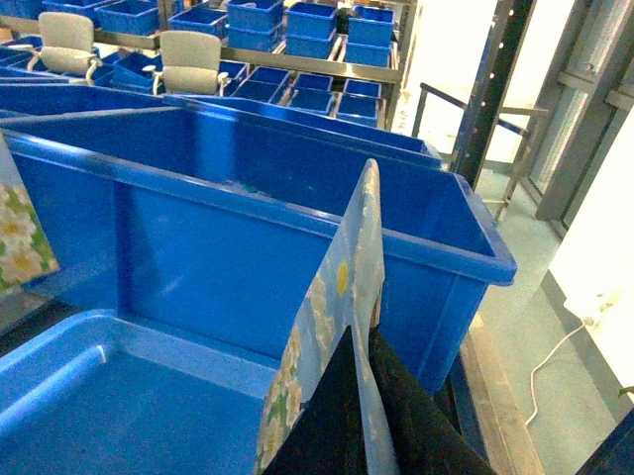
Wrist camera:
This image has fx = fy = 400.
<question>Guess how far the point at column 427, row 291 is from the lens. Answer in a sentence.</question>
<answer>I'd say 30.9cm.</answer>
<question>I want to know how far the point at column 154, row 301 is from the camera. Tell me briefly.</question>
<answer>Looks like 37.3cm.</answer>
<question>Find the real distance, not the image one, between the point at column 414, row 419 and the point at column 122, row 334. Tell me briefly.</question>
<answer>roughly 37.5cm</answer>
<question>Could you figure out which of the point at column 454, row 332 and the point at column 329, row 439 is farther away? Answer in a sentence.</question>
<answer>The point at column 454, row 332 is further away.</answer>
